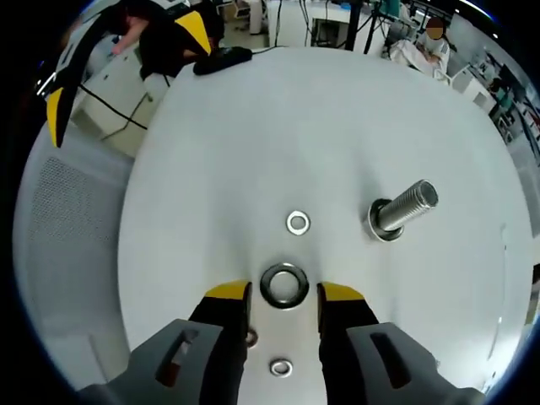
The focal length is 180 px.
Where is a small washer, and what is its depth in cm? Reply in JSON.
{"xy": [296, 224], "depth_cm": 13.6}
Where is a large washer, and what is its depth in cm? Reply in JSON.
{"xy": [283, 285], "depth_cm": 12.1}
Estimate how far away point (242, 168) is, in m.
0.156
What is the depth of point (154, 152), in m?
0.173
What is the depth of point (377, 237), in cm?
11.5
